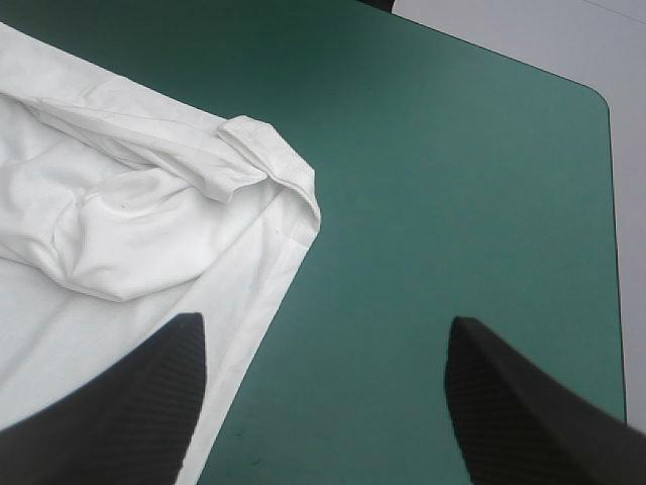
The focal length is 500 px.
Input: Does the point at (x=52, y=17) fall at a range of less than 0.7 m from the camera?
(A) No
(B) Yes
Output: (B) Yes
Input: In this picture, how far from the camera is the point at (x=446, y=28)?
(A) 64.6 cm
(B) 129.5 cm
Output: (A) 64.6 cm
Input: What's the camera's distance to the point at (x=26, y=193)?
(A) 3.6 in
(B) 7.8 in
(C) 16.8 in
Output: (C) 16.8 in
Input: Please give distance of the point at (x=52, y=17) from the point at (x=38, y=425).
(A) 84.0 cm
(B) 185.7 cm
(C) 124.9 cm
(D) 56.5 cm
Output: (D) 56.5 cm
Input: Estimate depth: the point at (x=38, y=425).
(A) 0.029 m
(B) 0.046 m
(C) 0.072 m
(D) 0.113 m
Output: (C) 0.072 m
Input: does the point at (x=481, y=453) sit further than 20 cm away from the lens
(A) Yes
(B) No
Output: (B) No
